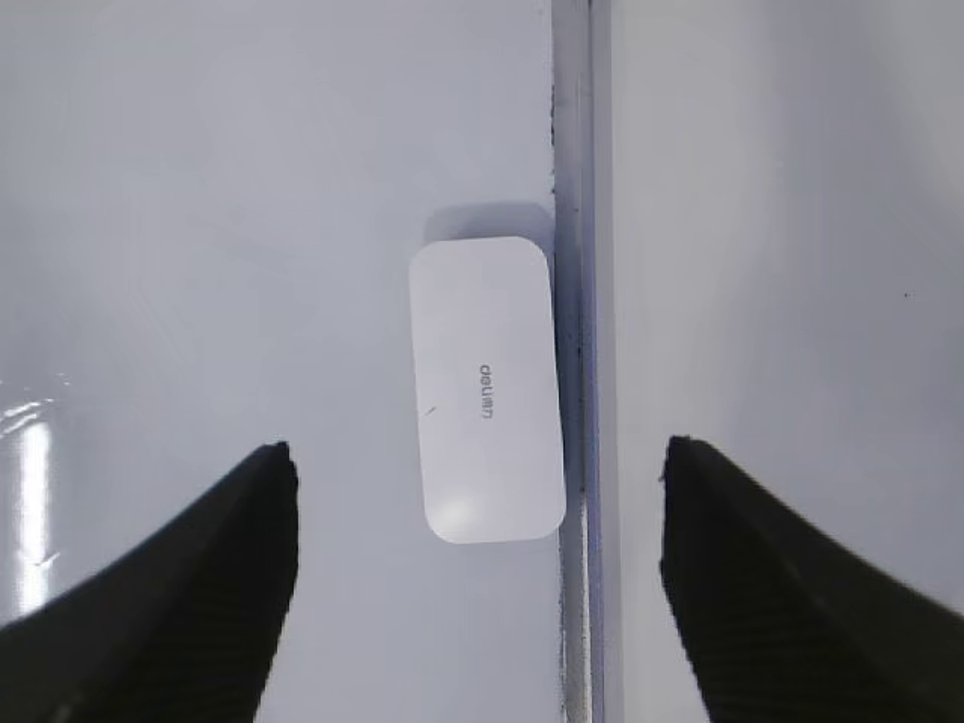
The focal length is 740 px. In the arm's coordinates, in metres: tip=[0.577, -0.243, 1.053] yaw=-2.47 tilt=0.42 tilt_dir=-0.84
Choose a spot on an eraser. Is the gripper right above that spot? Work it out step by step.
Eraser: pixel (487, 390)
Spot straight below the gripper: (483, 387)
Error right in the picture ≈ 0.002 m
Error up in the picture ≈ -0.001 m
Picture right, in the arm's axes = (cos(yaw), sin(yaw)) = (cos(-2.47), sin(-2.47)) = (-0.783, -0.622)
Picture up, in the arm's axes = (-sin(yaw), cos(yaw)) = (0.622, -0.783)
Move = error right × picture right + error up × picture up = 0.002 × (-0.783, -0.622) + (-0.001) × (0.622, -0.783) = (-0.002, 0.000) m
Goal = tip + move = (0.577, -0.243) + (-0.002, 0.000) = (0.575, -0.243) m
Length of the move = √((-0.002)² + 0.000²) = 0.002 m
Lined up (within 0.02 m)? 0.002 < 0.02, so yes
